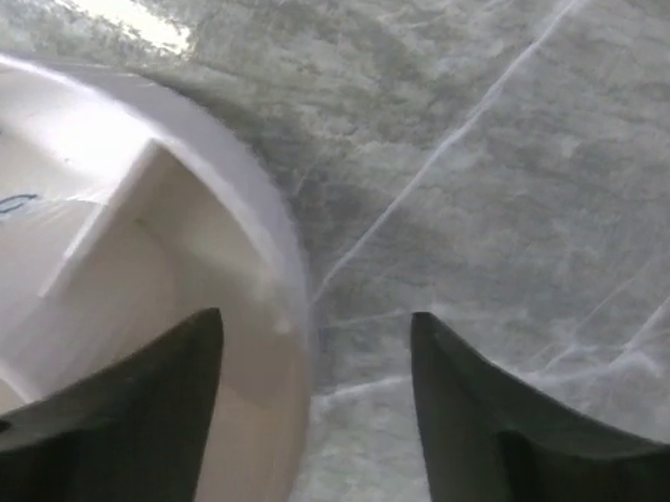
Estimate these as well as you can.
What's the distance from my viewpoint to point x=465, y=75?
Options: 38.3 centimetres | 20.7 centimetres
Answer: 20.7 centimetres
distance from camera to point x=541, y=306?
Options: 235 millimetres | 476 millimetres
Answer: 235 millimetres
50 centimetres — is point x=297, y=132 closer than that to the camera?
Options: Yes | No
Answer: Yes
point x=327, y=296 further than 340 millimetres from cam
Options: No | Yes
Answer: No
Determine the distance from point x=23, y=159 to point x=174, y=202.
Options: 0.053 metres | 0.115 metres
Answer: 0.053 metres
